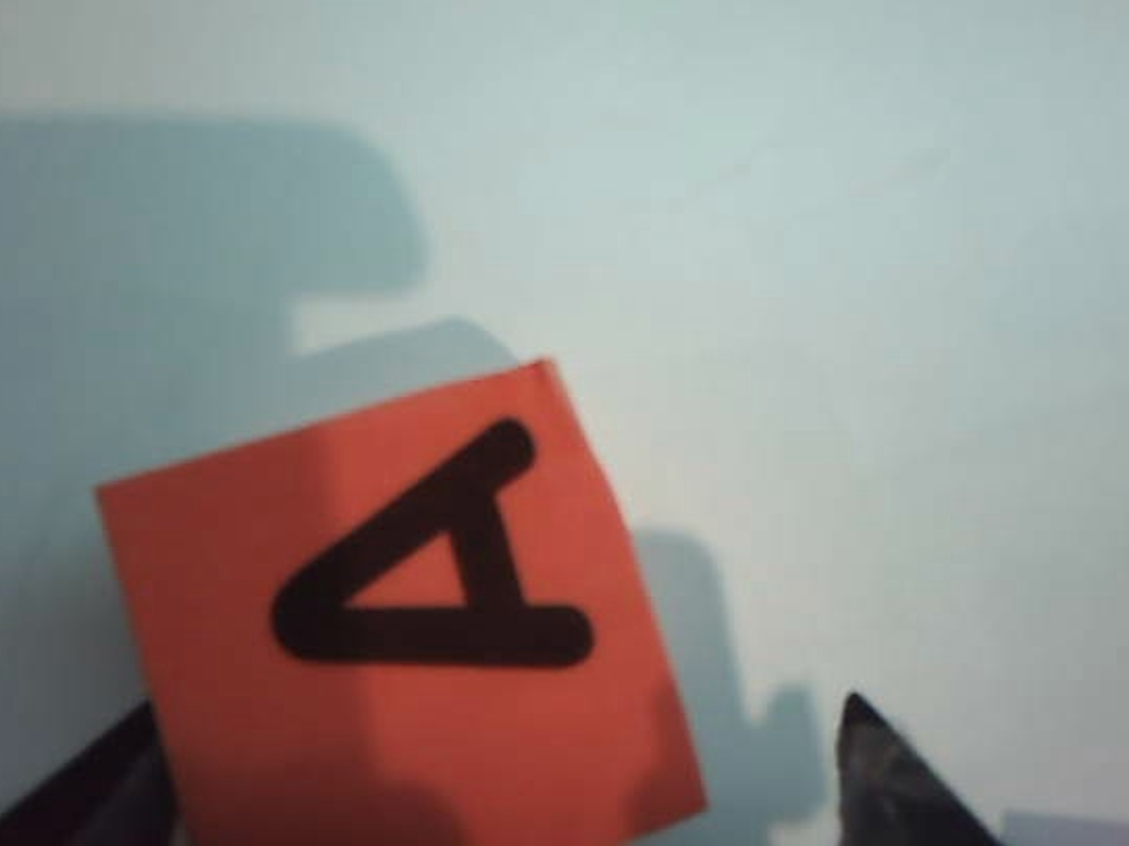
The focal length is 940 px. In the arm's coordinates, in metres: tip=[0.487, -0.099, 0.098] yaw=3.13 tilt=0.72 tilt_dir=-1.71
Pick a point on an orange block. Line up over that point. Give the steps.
Orange block: at (398, 632)
Spot straight below the gripper: (509, 727)
Offset right in the picture ≈ -0.011 m
Offset up in the picture ≈ 0.009 m
Picture right, in the arm's axes = (cos(yaw), sin(yaw)) = (cos(3.13), sin(3.13)) = (-1.000, 0.012)
Picture up, in the arm's axes = (-sin(yaw), cos(yaw)) = (-0.012, -1.000)
Move = offset right × picture right + offset up × picture up = -0.011 × (-1.000, 0.012) + 0.009 × (-0.012, -1.000) = (0.011, -0.009) m
Target = tip + move = (0.487, -0.099) + (0.011, -0.009) = (0.498, -0.108) m
Length of the move = √(0.011² + (-0.009)²) = 0.014 m
Lined up to begin with (within 0.02 m)? 0.014 < 0.02, so yes
